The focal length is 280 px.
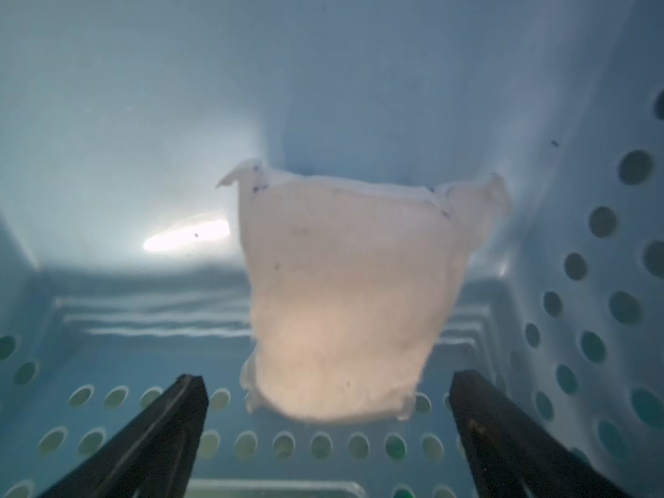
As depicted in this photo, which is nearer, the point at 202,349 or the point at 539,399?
the point at 539,399

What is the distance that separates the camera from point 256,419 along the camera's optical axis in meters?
0.114

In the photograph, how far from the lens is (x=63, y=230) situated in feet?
0.328

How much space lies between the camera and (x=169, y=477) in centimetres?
8.0

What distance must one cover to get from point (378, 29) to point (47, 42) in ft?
0.291

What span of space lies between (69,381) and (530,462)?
0.537ft

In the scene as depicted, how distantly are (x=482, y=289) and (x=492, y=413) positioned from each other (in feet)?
0.179

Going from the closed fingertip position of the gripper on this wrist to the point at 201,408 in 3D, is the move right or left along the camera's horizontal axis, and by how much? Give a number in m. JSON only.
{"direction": "left", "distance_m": 0.042}

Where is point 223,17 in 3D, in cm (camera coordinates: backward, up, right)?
(-6.9, 5.6, -2.8)

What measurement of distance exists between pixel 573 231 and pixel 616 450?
58 mm

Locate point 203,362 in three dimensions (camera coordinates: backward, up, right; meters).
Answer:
(-0.125, -0.047, -0.058)

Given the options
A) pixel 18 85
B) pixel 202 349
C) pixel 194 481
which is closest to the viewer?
pixel 18 85

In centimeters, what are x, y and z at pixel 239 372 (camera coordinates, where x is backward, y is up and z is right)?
(-12.3, -5.0, -4.1)

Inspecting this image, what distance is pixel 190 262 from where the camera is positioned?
10.9 centimetres

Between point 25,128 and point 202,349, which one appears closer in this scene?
point 25,128

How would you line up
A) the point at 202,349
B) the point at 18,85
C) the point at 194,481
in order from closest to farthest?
the point at 18,85, the point at 194,481, the point at 202,349

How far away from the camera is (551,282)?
9.9 centimetres

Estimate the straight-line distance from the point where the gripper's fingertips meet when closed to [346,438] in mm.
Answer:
27

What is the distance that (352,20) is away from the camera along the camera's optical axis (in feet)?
0.230

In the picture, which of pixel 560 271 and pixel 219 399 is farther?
pixel 219 399

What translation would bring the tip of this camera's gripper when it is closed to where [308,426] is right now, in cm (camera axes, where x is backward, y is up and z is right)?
(-1.8, -2.0, -0.7)

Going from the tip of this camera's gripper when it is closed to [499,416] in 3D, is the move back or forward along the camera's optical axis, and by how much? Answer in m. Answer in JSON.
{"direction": "back", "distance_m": 0.020}

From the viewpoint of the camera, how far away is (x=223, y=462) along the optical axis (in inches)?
4.11

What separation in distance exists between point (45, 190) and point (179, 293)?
5.5cm

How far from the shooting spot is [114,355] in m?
0.125

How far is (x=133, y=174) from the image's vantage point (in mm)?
90

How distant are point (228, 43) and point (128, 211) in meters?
0.064
